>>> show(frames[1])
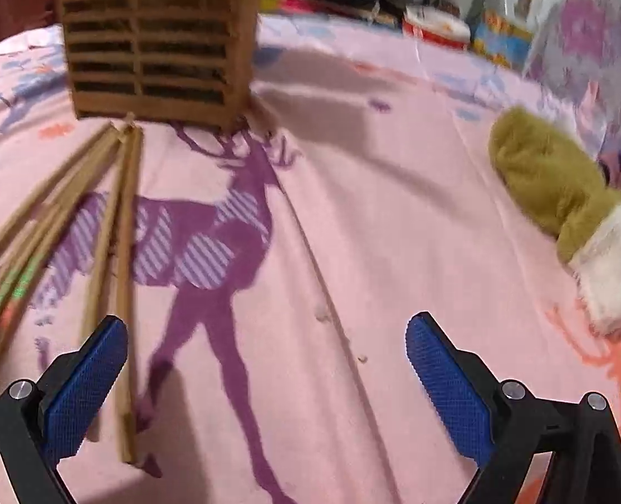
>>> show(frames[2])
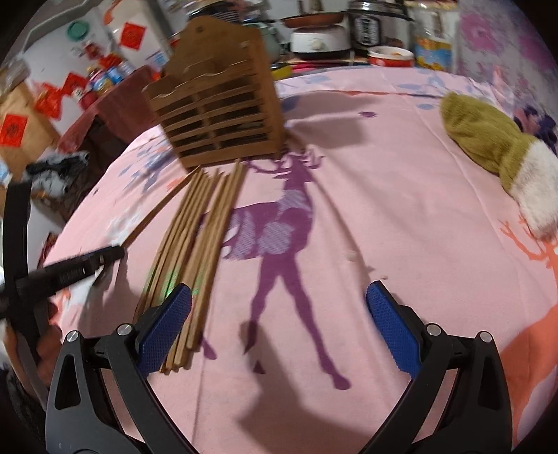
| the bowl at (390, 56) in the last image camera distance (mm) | 344 |
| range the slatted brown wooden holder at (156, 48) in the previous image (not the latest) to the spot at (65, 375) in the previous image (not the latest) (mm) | 209 |
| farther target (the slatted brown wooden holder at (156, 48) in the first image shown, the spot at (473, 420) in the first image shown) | slatted brown wooden holder at (156, 48) in the first image shown |
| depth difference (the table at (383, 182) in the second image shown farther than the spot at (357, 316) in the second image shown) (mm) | 59 |
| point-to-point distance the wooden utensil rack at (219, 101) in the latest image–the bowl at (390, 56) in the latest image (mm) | 448 |
